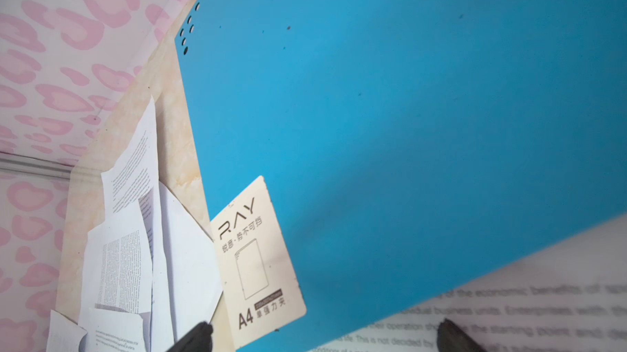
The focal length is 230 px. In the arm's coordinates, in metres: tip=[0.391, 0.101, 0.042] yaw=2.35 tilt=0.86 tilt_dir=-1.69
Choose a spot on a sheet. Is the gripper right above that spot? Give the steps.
Sheet: at (560, 314)
Going straight down, the gripper lands at: (335, 326)
Gap right in the image ~ 0.077 m
Gap up in the image ~ 0.012 m
Image right, in the arm's axes = (cos(yaw), sin(yaw)) = (cos(2.35), sin(2.35)) = (-0.703, 0.711)
Image up, in the arm's axes = (-sin(yaw), cos(yaw)) = (-0.711, -0.703)
Move = gap right * image right + gap up * image up = 0.077 * (-0.703, 0.711) + 0.012 * (-0.711, -0.703) = (-0.063, 0.046) m
New position = tip + move = (0.391, 0.101) + (-0.063, 0.046) = (0.328, 0.147) m
Length of the move = sqrt((-0.063)**2 + 0.046**2) = 0.078 m
Lined up (within 0.02 m)? 0.078 >= 0.02, so no
